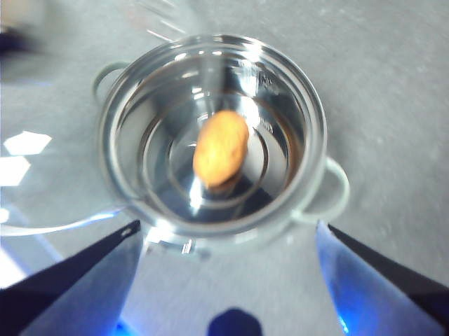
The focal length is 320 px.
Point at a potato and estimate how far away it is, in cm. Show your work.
Pixel: (219, 149)
Endpoints: (210, 188), (231, 111)
Span in pixels = sqrt((231 - 210)**2 + (188 - 111)**2) = 80 px
Real span ~ 9.3 cm
Depth = focal length * real span / span in pixels = 320 * 9.3 / 80 = 37.2 cm
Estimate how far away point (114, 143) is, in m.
0.339
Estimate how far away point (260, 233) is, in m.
0.293
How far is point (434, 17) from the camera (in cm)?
51.0
